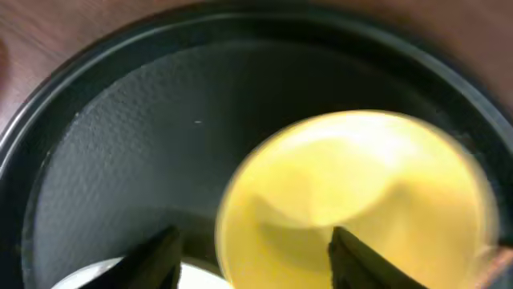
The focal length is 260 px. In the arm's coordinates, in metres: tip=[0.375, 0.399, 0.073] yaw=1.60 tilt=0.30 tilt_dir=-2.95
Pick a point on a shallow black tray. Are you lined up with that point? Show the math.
Shallow black tray: at (132, 135)
Spot straight below the gripper: (259, 186)
Offset right in the image ~ -0.080 m
Offset up in the image ~ 0.029 m
Image right, in the arm's axes = (cos(yaw), sin(yaw)) = (cos(1.60), sin(1.60)) = (-0.029, 1.000)
Image up, in the arm's axes = (-sin(yaw), cos(yaw)) = (-1.000, -0.029)
Move = offset right * image right + offset up * image up = -0.080 * (-0.029, 1.000) + 0.029 * (-1.000, -0.029) = (-0.027, -0.081) m
Goal = tip + move = (0.375, 0.399) + (-0.027, -0.081) = (0.348, 0.318) m
Distance to move = sqrt((-0.027)**2 + (-0.081)**2) = 0.085 m
Lined up (within 0.02 m)? 0.085 >= 0.02, so no
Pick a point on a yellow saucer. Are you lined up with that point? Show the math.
Yellow saucer: at (364, 171)
Spot straight below the gripper: (259, 186)
Offset right in the image ~ 0.063 m
Offset up in the image ~ 0.010 m
Image right, in the arm's axes = (cos(yaw), sin(yaw)) = (cos(1.60), sin(1.60)) = (-0.029, 1.000)
Image up, in the arm's axes = (-sin(yaw), cos(yaw)) = (-1.000, -0.029)
Move = offset right * image right + offset up * image up = 0.063 * (-0.029, 1.000) + 0.010 * (-1.000, -0.029) = (-0.012, 0.063) m
Goal = tip + move = (0.375, 0.399) + (-0.012, 0.063) = (0.363, 0.462) m
Distance to move = sqrt((-0.012)**2 + 0.063**2) = 0.064 m
Lined up (within 0.02 m)? 0.064 >= 0.02, so no
